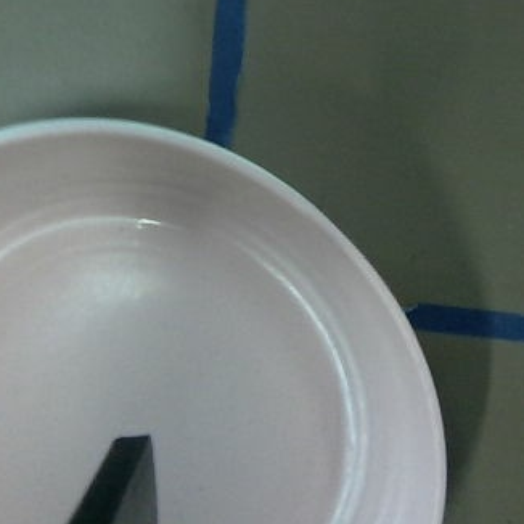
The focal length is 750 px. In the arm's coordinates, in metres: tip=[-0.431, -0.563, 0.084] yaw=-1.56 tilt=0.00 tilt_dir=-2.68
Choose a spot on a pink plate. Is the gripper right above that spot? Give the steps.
Pink plate: pixel (90, 341)
Going straight down, the gripper lands at: (358, 325)
Offset right in the image ~ -0.089 m
Offset up in the image ~ -0.004 m
Image right, in the arm's axes = (cos(yaw), sin(yaw)) = (cos(-1.56), sin(-1.56)) = (0.011, -1.000)
Image up, in the arm's axes = (-sin(yaw), cos(yaw)) = (1.000, 0.011)
Move = offset right * image right + offset up * image up = -0.089 * (0.011, -1.000) + (-0.004) * (1.000, 0.011) = (-0.005, 0.089) m
Goal = tip + move = (-0.431, -0.563) + (-0.005, 0.089) = (-0.436, -0.474) m
Distance to move = sqrt((-0.005)**2 + 0.089**2) = 0.089 m
Lined up (within 0.02 m)? 0.089 >= 0.02, so no
